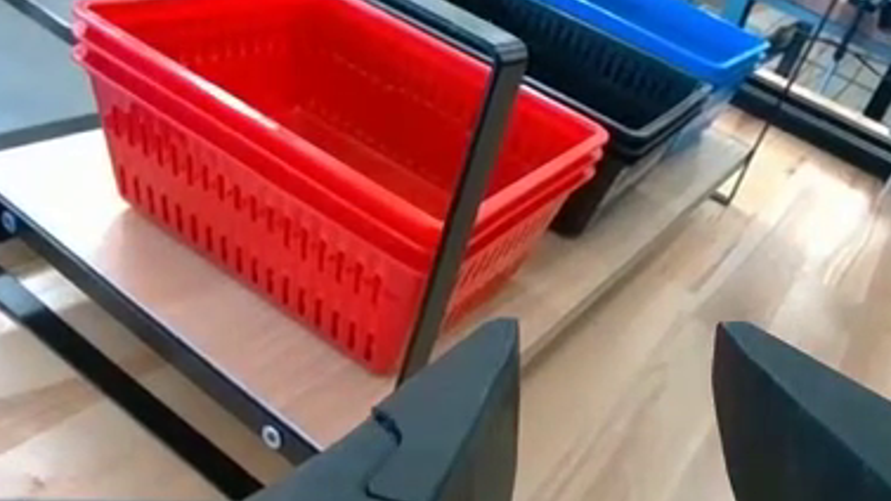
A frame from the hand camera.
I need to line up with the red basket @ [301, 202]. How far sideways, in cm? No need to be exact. Left by 9 cm
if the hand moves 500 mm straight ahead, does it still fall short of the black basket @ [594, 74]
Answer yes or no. No
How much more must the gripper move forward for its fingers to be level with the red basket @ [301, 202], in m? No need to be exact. 0.11 m
